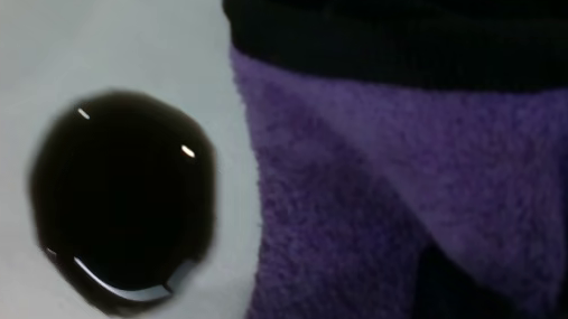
the glossy stain at (123,196) aperture needed (cm): 3.8
the rag at (363,203) depth from viewpoint (cm): 10.4
